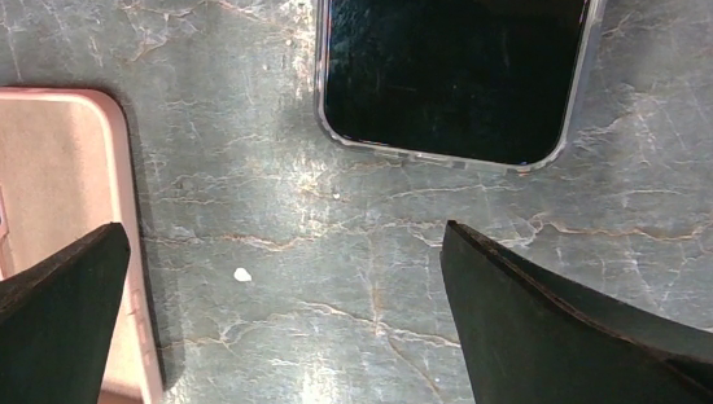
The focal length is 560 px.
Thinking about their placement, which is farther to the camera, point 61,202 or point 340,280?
point 61,202

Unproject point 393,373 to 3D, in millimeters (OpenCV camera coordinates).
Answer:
(13, 65, 219)

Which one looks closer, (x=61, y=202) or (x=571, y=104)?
(x=571, y=104)

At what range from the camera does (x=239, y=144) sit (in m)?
0.20

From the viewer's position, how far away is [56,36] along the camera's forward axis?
200 mm

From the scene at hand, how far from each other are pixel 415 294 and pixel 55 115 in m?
0.16

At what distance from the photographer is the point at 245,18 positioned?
17.9 cm

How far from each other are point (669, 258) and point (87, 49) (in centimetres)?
20.8

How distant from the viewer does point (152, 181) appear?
0.21 m

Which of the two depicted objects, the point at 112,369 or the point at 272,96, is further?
the point at 112,369

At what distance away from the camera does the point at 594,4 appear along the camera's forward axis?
14.6 cm

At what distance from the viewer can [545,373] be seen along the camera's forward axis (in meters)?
0.10

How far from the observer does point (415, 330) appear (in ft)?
0.69

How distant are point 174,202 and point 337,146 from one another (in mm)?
73

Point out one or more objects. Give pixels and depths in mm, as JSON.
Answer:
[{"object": "dark-screened phone", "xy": [469, 1], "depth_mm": 152}]

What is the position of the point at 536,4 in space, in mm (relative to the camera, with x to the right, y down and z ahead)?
(46, -52, 149)

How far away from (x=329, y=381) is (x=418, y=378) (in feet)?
0.12

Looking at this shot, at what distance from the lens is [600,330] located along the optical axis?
83 millimetres
